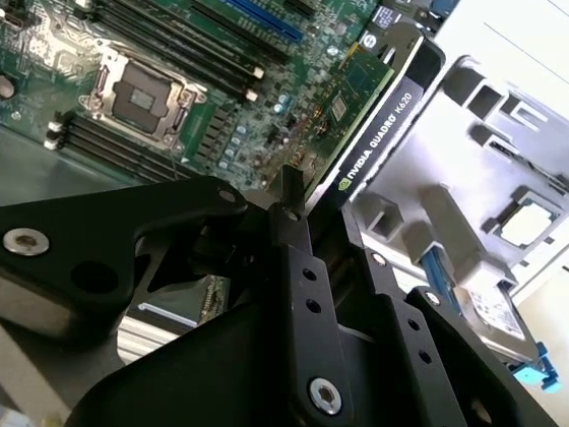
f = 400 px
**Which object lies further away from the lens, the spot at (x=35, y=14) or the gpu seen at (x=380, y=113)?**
The spot at (x=35, y=14) is deeper.

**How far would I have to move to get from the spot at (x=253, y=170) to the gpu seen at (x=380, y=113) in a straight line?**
Around 29.0 centimeters, point to point.

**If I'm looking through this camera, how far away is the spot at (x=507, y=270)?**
Maybe 45.4 centimeters.

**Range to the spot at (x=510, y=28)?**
The depth is 34.9 centimeters.

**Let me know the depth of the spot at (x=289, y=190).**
I'd say 13.2 centimeters.

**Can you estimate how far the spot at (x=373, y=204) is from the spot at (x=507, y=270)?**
Just about 18.4 centimeters.

